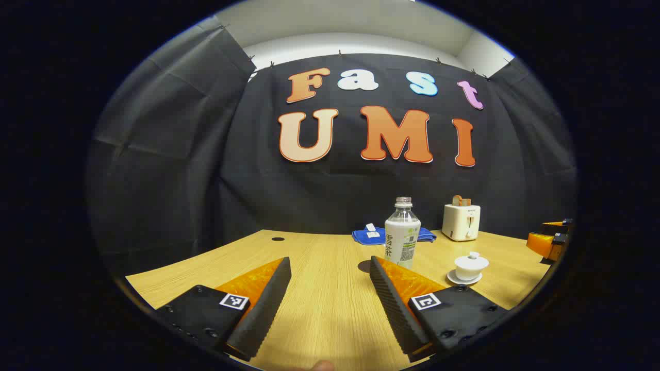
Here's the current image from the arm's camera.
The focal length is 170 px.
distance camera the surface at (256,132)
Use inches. Roughly 32.8 inches
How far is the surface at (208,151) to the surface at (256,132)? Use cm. Roughly 30.5 centimetres
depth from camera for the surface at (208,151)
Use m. Roughly 0.658 metres
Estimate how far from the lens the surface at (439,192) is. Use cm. Roughly 71.9 centimetres
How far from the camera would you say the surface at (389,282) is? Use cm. Roughly 9.8 centimetres
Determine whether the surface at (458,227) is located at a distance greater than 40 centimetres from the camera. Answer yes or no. Yes
